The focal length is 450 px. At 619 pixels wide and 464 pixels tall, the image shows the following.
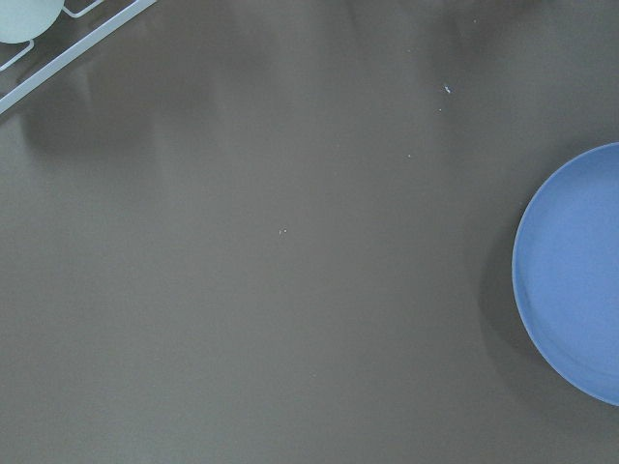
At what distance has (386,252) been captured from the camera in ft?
1.32

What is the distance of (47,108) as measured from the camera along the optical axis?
1.361 ft

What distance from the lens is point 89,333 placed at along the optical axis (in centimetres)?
39.8

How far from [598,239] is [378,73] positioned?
247 millimetres

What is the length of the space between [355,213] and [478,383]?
0.18 metres

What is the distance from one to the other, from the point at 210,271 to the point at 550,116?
0.34 m

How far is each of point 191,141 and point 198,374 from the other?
0.21 meters

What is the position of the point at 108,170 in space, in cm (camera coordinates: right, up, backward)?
(-18.3, 5.8, -41.0)

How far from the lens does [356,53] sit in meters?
0.42

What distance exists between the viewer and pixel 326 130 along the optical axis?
0.41 metres

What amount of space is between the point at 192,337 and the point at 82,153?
0.20 meters

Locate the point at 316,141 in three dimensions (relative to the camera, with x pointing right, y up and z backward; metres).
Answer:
(0.006, 0.085, -0.411)

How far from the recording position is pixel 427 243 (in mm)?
403

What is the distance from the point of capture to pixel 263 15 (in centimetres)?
42.1

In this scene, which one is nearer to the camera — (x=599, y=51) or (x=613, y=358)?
(x=613, y=358)

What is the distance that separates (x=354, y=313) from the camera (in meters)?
0.40

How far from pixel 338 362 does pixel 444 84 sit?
0.27 metres

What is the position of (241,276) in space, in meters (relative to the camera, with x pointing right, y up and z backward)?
(-0.061, -0.038, -0.401)

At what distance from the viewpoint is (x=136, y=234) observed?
0.41 m
